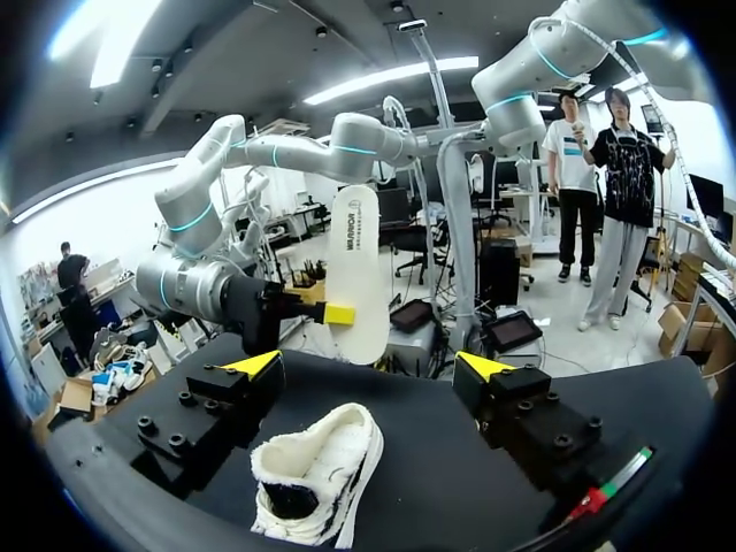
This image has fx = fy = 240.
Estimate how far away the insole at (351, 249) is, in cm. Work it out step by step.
Real size ≈ 24.6 cm
Endpoints: (345, 187), (363, 363)
Size in pixels = sqrt((363 - 345)^2 + (363 - 187)^2) = 177 px
Distance = focal length * real size / size in pixels = 240 * 24.6 / 177 = 33.4 cm
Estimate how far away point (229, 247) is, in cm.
180.2
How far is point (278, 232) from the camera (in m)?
2.427
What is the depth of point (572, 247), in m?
1.764
